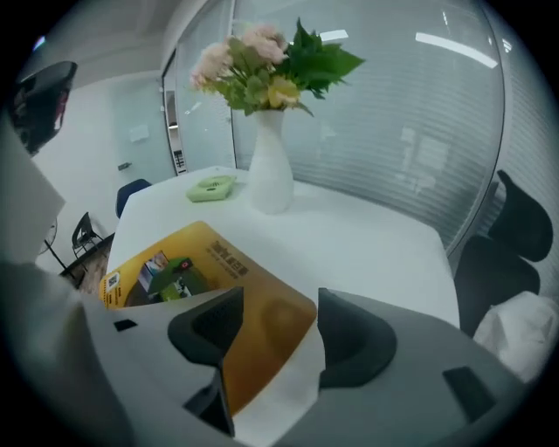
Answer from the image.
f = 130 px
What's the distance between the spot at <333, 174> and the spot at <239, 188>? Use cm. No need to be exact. Approximately 33 cm.
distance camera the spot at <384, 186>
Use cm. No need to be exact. Approximately 34 cm.
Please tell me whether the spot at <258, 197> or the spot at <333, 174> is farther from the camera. The spot at <333, 174>.
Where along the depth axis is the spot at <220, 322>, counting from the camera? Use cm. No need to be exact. Approximately 6 cm.
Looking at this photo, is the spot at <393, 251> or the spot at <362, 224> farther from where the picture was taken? The spot at <362, 224>.
